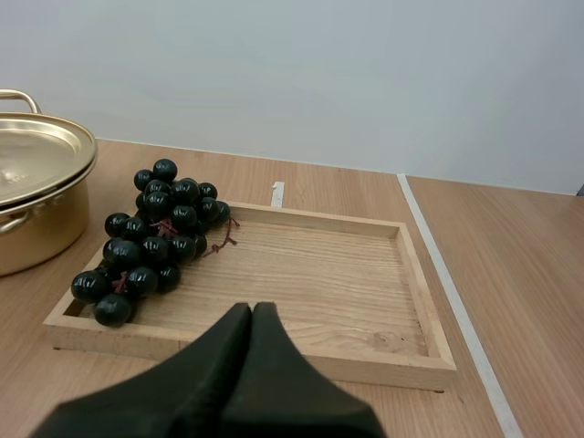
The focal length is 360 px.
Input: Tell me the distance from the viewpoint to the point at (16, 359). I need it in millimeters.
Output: Close to 220 millimeters.
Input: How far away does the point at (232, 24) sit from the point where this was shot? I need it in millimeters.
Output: I'd say 387 millimeters.
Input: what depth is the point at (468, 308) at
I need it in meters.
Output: The point at (468, 308) sits about 0.299 meters away.
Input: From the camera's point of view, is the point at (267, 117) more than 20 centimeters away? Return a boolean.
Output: True
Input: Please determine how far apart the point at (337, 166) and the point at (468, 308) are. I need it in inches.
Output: Just about 10.0 inches.
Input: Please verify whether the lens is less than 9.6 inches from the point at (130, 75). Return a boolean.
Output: False
